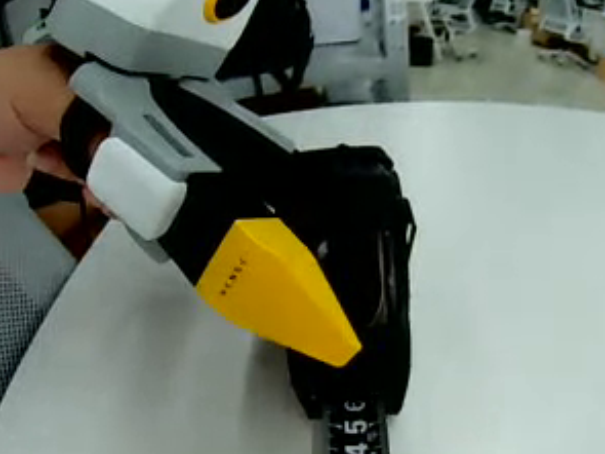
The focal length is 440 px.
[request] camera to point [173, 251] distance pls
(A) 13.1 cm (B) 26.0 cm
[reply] A
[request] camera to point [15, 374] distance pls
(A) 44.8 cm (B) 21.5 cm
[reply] B
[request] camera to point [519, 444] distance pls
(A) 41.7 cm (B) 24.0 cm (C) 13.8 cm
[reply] C
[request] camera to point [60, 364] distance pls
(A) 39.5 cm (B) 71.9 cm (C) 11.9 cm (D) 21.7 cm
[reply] D
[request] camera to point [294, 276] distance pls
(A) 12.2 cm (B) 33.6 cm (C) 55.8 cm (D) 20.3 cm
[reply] A
